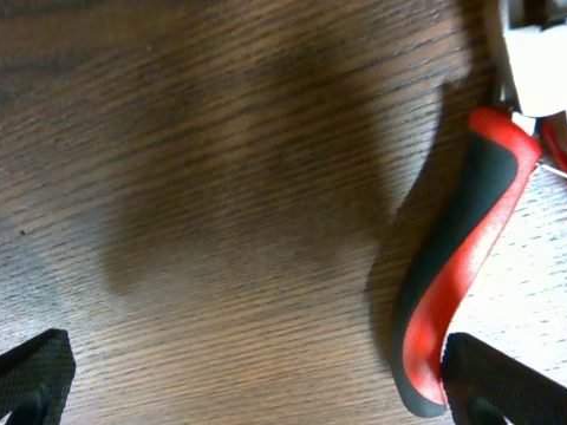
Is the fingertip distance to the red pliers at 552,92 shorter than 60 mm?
No

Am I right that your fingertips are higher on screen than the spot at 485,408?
Yes

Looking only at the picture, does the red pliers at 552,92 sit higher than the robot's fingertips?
Yes

